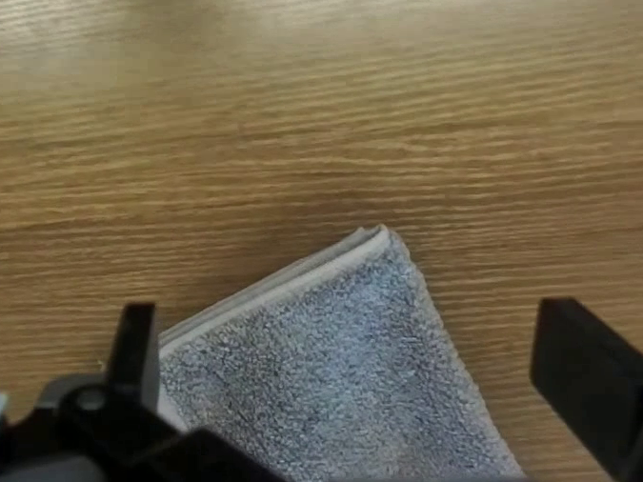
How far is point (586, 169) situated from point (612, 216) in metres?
0.027

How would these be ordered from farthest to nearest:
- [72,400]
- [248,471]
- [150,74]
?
1. [150,74]
2. [72,400]
3. [248,471]

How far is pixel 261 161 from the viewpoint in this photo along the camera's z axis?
0.339 meters

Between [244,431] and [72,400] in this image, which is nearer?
[72,400]

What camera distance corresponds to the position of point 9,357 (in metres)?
0.339

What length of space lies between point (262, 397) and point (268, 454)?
30 mm

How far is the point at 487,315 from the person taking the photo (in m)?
0.362

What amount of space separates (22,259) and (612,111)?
293 mm

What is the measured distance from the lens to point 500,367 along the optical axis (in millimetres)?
367

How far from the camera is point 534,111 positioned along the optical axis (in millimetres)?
347

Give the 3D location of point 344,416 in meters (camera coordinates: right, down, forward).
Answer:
(0.011, 0.087, 0.348)

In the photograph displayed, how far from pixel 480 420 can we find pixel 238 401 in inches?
4.66

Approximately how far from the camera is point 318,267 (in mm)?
331

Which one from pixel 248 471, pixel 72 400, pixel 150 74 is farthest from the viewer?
pixel 150 74

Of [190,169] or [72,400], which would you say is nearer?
[72,400]

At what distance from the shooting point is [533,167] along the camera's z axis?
1.155ft

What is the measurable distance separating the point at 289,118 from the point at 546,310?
19.8 cm

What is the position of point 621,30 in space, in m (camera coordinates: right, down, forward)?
(0.136, -0.096, 0.343)

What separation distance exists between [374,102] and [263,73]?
5.5 cm

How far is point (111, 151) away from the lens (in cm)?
33.0

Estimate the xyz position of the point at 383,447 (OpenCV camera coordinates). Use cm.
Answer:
(3.0, 10.4, 35.6)

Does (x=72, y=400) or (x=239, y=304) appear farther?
(x=239, y=304)

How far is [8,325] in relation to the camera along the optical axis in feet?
1.104
